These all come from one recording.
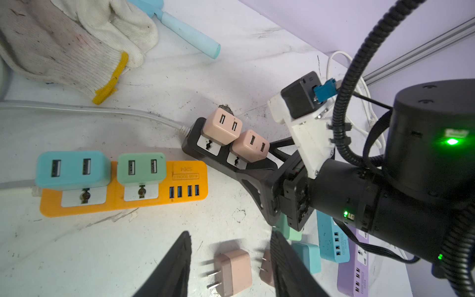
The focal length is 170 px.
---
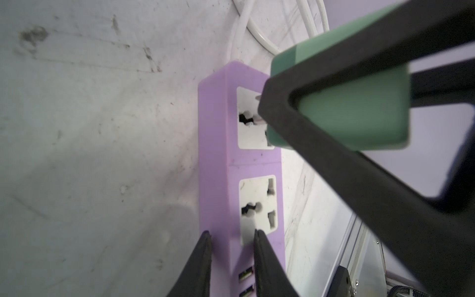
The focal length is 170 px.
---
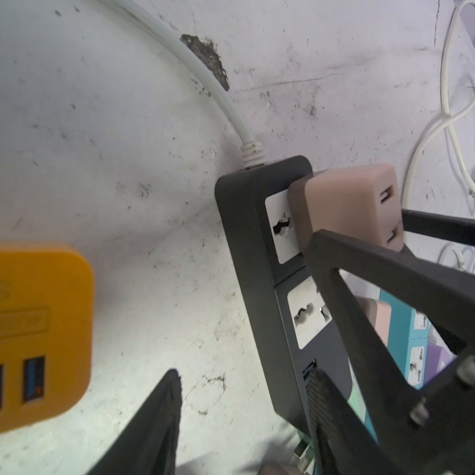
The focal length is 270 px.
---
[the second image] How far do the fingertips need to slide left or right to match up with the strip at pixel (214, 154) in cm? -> left 1.0 centimeters
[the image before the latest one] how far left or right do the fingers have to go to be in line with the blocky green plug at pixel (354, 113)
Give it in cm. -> right 3.8 centimeters
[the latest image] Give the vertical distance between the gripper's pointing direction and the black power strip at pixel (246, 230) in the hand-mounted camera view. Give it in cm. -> up 2.7 centimeters
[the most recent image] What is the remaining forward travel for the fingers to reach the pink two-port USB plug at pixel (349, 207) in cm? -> ~4.5 centimeters
